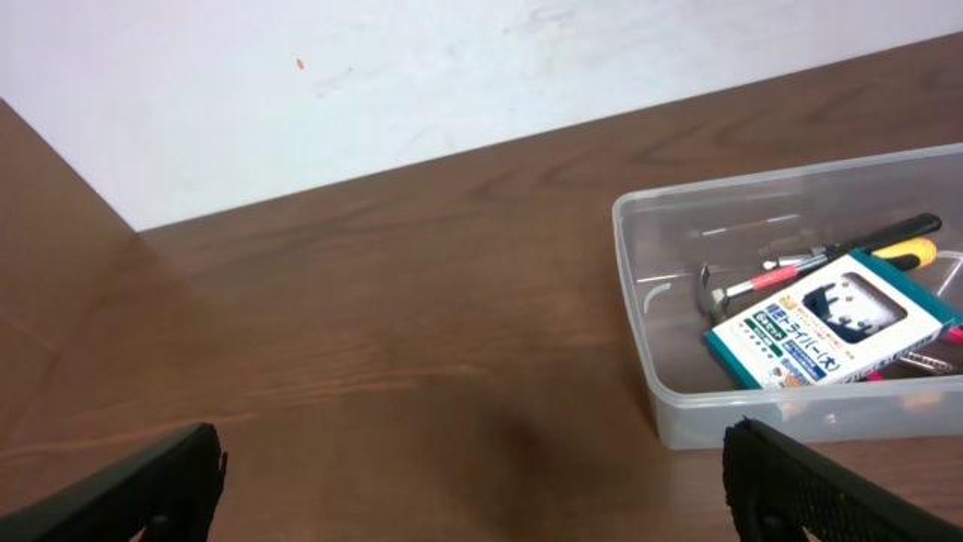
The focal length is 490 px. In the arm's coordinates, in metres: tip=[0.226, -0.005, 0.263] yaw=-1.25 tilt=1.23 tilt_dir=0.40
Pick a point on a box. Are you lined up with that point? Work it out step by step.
Box: pixel (727, 223)
Going straight down, the gripper lands: below the picture
Error right in the picture: about 0.160 m
Error up in the picture: about 0.267 m
Picture right, in the arm's axes = (cos(yaw), sin(yaw)) = (cos(-1.25), sin(-1.25)) = (0.315, -0.949)
Picture up, in the arm's axes = (-sin(yaw), cos(yaw)) = (0.949, 0.315)
Move = error right * picture right + error up * picture up = 0.160 * (0.315, -0.949) + 0.267 * (0.949, 0.315) = (0.304, -0.068) m
Target = tip + move = (0.226, -0.005) + (0.304, -0.068) = (0.530, -0.073) m
Length of the move = sqrt(0.304^2 + (-0.068)^2) = 0.312 m
Lined up (within 0.02 m)? 0.312 >= 0.02, so no
